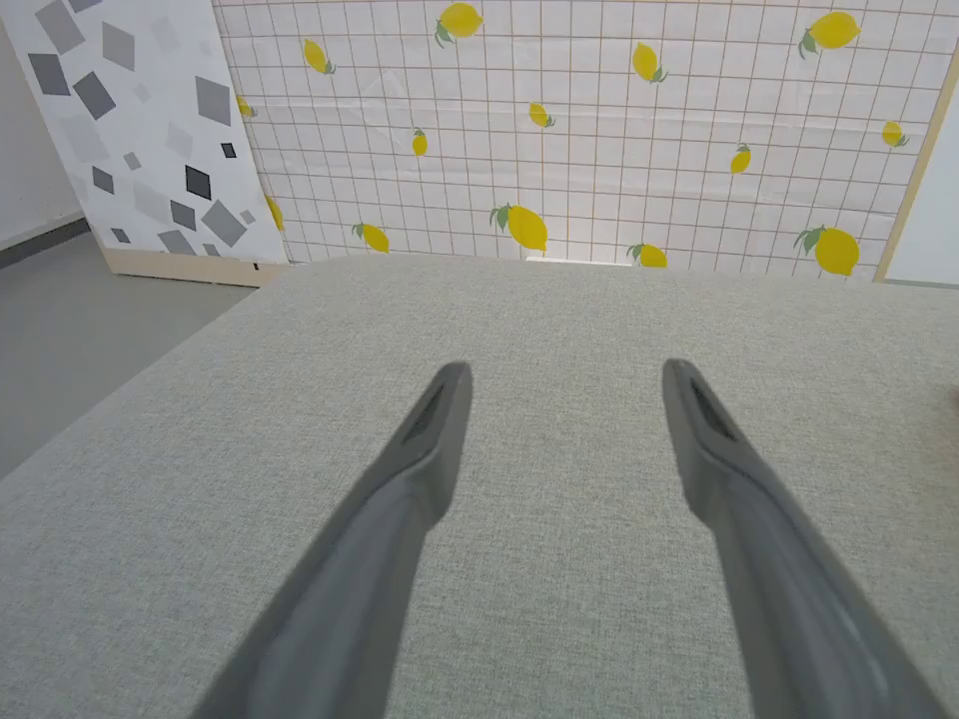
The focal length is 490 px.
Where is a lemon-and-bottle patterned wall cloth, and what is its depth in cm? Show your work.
Position in the image: (628, 133)
Edges: (251, 139), (922, 139)
Size in the image = 922 - 251 = 671 px
Real size: about 123.4 cm
Depth = focal length * real size / size in the image = 490 * 123.4 / 671 = 90.1 cm
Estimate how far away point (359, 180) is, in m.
0.99
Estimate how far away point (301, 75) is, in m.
0.89
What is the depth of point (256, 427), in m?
0.28
